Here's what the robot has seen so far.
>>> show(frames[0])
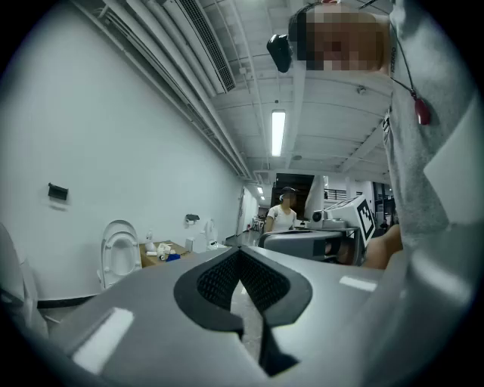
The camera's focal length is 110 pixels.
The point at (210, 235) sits 8 ft from the camera.
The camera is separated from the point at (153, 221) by 4 ft.
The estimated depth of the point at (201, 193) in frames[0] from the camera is 7 ft.
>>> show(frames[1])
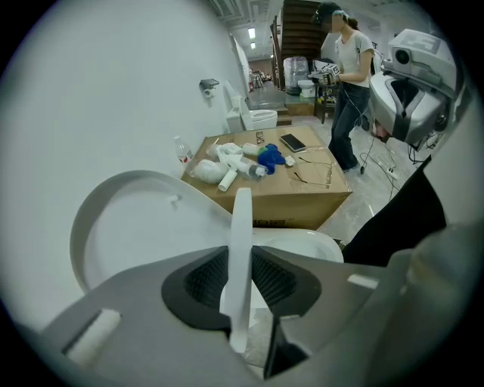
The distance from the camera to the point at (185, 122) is 2 ft.
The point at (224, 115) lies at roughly 4 ft from the camera.
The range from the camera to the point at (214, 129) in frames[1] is 3 ft.
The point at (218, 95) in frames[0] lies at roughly 5 ft from the camera.
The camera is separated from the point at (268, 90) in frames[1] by 11 ft.
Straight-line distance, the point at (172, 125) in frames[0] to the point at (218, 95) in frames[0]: 3 ft.
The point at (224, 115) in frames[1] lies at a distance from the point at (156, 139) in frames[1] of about 4 ft.
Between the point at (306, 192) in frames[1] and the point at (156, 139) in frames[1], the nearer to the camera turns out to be the point at (306, 192) in frames[1].
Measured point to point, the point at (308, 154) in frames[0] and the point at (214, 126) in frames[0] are 8 ft apart.
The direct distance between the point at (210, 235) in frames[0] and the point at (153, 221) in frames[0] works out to 4 ft.
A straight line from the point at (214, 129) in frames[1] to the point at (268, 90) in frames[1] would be 14 ft long.
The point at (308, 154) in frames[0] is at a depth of 8 ft.
